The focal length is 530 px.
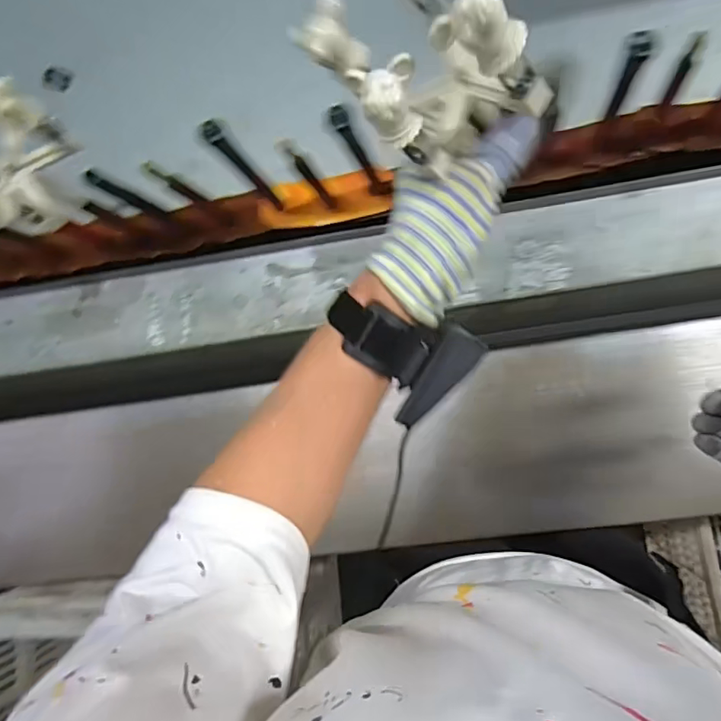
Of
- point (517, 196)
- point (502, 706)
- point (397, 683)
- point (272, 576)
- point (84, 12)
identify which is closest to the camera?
point (502, 706)

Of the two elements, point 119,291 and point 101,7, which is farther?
point 101,7

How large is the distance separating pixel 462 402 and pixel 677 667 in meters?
0.46

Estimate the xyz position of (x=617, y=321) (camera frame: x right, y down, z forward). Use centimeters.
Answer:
(32.4, -4.7, 63.5)

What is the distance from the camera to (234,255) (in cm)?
59.8

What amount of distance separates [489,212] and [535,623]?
0.793 feet

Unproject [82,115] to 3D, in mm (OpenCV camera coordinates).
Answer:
(-631, -564, 1343)

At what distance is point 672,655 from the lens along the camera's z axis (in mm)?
266

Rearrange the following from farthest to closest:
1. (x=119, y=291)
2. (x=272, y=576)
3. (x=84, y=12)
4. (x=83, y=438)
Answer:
(x=84, y=12)
(x=83, y=438)
(x=119, y=291)
(x=272, y=576)

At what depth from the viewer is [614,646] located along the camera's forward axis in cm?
26.7

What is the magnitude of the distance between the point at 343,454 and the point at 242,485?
0.209 ft

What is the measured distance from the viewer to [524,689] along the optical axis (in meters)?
0.23

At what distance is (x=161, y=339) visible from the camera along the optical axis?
0.61 meters

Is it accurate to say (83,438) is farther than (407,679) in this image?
Yes

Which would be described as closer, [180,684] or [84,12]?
[180,684]

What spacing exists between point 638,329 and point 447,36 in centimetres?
52.9

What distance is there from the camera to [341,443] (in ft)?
1.09

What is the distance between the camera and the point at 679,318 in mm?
623

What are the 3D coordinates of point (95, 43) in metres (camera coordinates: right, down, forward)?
(-0.563, -0.684, 1.263)

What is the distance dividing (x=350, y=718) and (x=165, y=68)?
58.46 inches

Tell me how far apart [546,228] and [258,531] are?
414 millimetres

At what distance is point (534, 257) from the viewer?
533mm

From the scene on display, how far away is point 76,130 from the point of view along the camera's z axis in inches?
52.87
